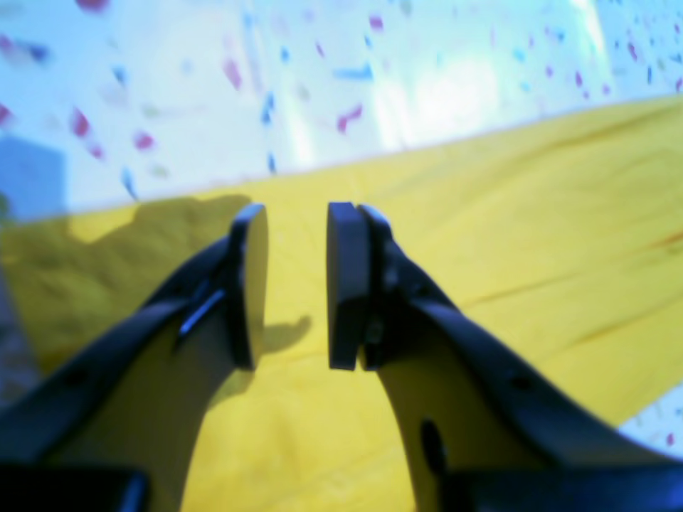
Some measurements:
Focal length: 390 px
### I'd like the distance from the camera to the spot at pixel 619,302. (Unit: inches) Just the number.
10.5

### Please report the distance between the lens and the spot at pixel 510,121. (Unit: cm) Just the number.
24.6

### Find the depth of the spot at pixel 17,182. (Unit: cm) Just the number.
13.9

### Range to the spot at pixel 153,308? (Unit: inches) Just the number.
3.0

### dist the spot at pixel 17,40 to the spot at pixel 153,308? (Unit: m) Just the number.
0.148

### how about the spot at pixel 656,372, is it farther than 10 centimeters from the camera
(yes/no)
Yes

